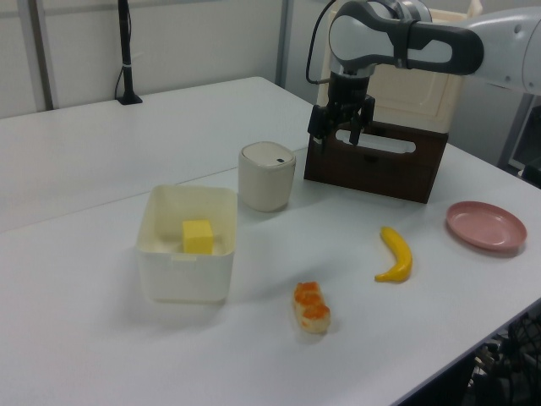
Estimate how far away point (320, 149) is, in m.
1.043
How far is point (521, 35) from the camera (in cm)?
64.7
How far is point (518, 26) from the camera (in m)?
0.652
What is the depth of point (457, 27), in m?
0.686
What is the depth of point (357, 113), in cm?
102.6
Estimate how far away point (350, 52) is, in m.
0.795
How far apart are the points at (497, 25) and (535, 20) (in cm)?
4.4
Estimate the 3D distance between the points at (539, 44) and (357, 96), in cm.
38.4
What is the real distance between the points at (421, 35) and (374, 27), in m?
0.077
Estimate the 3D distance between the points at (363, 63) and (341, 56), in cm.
4.0
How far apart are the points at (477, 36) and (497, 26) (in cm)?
2.7
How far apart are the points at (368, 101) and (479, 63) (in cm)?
37.5
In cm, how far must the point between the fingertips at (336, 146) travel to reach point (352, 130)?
5.1
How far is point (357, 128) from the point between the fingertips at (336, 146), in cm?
5.6
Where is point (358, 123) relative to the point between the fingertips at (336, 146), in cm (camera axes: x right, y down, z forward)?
4.1, -4.4, -2.6
